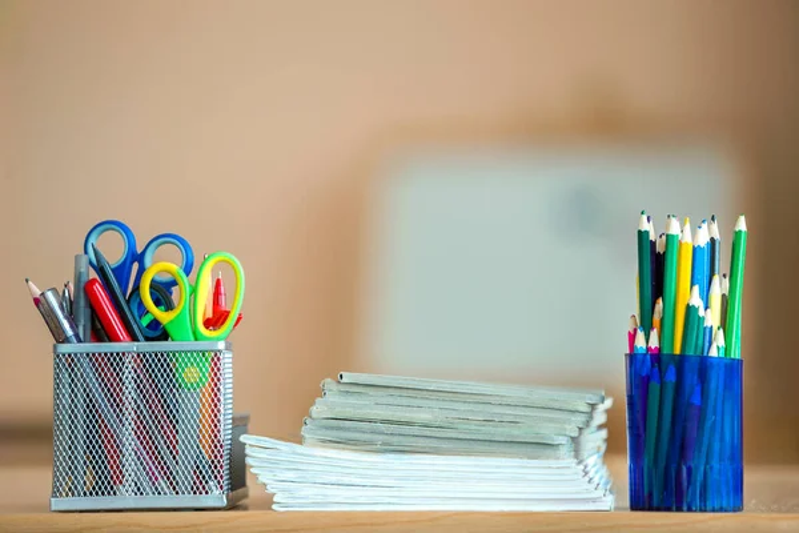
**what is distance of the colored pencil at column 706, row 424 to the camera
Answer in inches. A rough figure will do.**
37

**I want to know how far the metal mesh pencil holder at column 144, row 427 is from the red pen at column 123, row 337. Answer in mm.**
56

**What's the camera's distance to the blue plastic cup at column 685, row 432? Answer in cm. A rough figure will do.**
95

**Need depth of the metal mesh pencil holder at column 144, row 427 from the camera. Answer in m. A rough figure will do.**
0.97

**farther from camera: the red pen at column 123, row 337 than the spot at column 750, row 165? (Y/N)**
N.

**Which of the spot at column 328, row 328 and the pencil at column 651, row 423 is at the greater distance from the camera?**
spot at column 328, row 328

